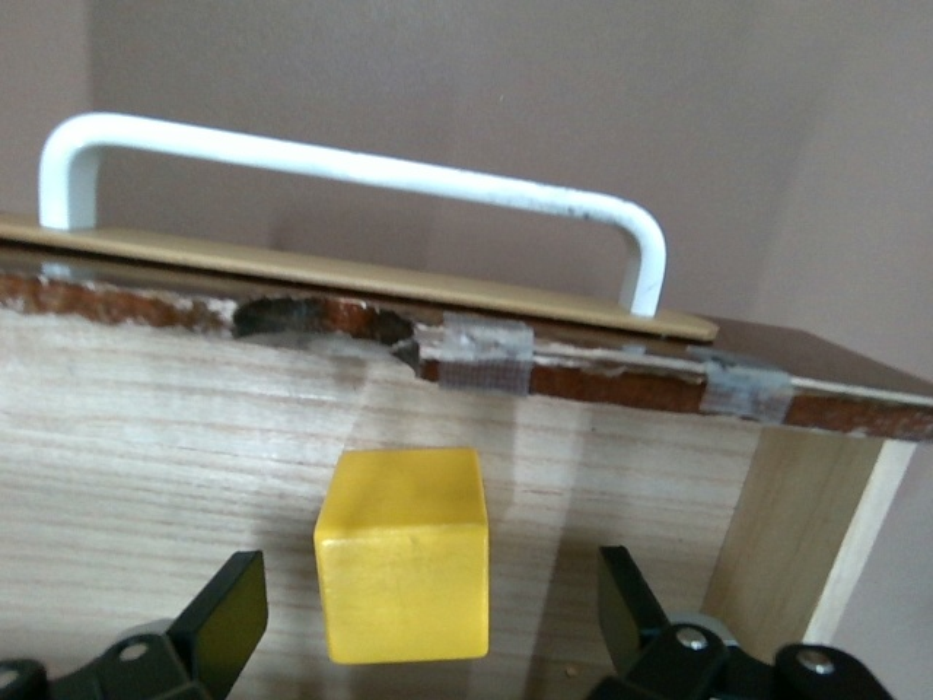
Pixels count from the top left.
If the white handle at <73, 152> should be pushed away from the yellow block at <403, 525>, do the fingers go on its right or left side in the camera image? -> Right.
To nest the white handle at <73, 152> onto the yellow block at <403, 525>, which horizontal direction must the white handle at <73, 152> move as the camera sees it: left or right? -> Right.
